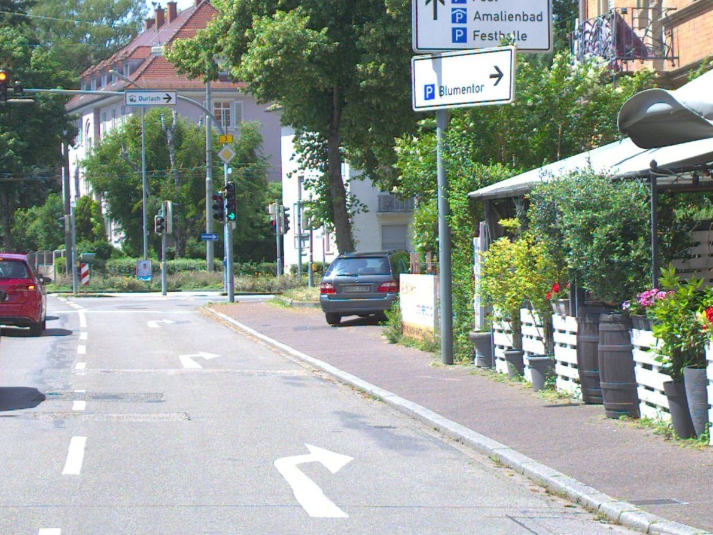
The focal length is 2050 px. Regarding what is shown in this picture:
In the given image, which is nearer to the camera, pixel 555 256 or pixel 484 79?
pixel 555 256

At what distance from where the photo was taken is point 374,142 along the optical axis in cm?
5515

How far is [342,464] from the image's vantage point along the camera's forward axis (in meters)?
15.5

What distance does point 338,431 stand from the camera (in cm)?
1827

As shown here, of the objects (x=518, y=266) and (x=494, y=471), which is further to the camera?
(x=518, y=266)

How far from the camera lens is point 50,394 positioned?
22.5 metres

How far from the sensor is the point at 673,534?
463 inches

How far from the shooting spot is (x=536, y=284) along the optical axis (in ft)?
71.2

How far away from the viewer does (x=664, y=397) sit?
17.9 m

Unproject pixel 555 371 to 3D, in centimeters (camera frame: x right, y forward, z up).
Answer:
(209, 2154, -109)

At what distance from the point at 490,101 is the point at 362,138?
27.8 m

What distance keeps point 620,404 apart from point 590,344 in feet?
4.11

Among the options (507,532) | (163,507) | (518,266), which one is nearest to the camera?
(507,532)

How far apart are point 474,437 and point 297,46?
32003 mm

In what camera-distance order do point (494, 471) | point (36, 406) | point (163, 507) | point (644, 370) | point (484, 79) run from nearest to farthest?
point (163, 507) < point (494, 471) < point (644, 370) < point (36, 406) < point (484, 79)

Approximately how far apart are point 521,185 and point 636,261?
702cm

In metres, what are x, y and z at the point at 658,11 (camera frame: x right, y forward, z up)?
(4.76, 32.34, 4.01)

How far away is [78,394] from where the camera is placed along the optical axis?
22.6 m

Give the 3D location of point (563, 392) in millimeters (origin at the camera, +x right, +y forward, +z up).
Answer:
(2171, 21457, -1300)

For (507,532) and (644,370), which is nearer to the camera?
(507,532)

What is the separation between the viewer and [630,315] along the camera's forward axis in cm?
1819

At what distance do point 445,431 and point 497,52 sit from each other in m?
8.79

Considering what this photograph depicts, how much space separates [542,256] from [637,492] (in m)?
8.23
